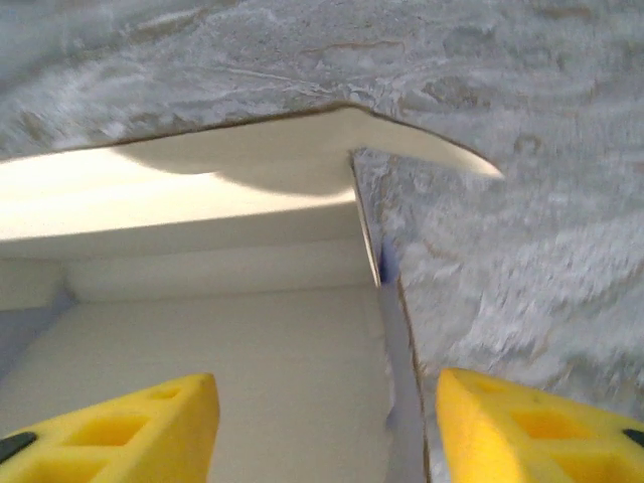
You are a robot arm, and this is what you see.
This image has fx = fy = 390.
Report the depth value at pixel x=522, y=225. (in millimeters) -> 212mm
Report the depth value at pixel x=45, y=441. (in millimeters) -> 63mm
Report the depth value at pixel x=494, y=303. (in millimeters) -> 205mm
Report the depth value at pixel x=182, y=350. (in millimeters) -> 224mm
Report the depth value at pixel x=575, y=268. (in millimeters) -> 203mm
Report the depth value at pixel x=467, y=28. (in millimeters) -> 246mm
